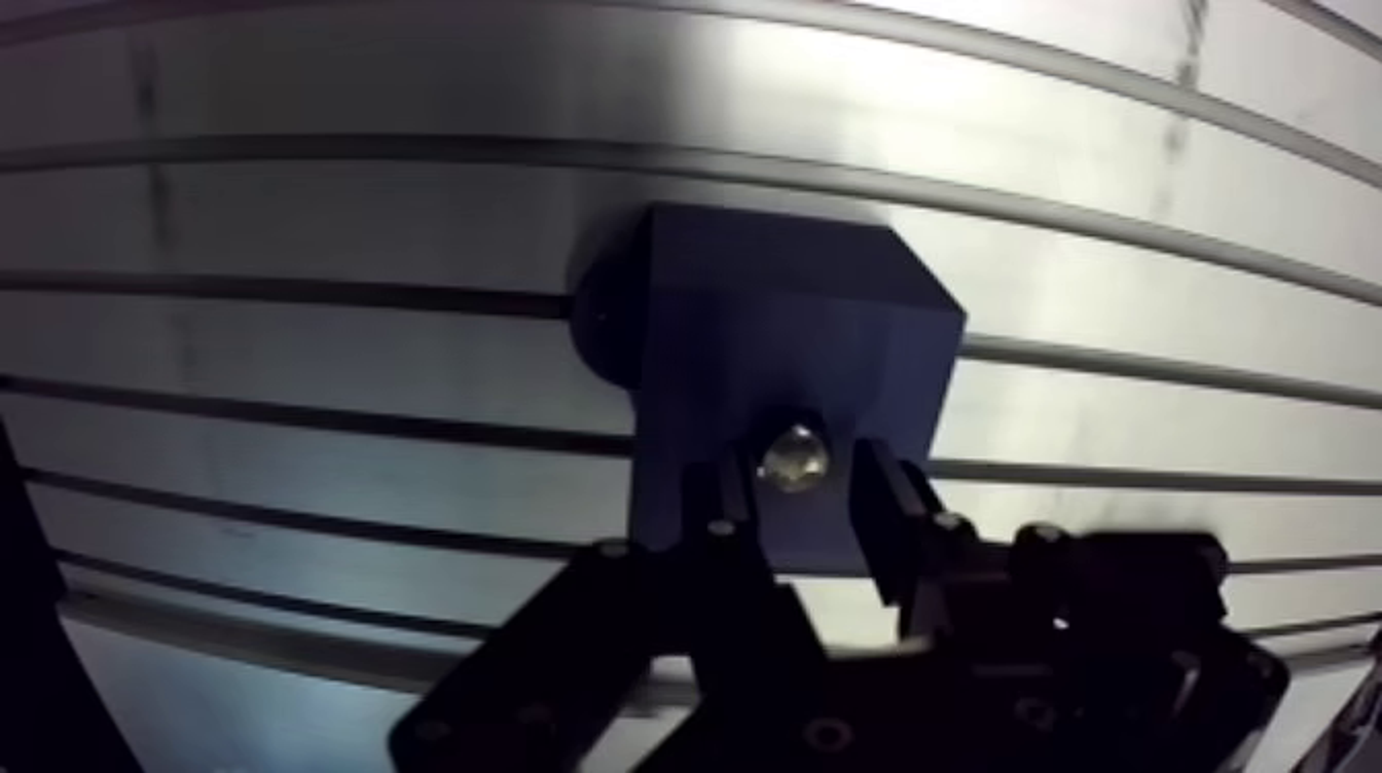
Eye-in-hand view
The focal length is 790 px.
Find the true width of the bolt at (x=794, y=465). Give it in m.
I'd say 0.015 m.
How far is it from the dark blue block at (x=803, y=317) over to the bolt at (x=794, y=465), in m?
Approximately 0.035 m.
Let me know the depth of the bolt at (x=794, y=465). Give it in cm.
Estimated at 18.2 cm.
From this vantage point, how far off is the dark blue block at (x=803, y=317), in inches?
Its depth is about 6.8 in.
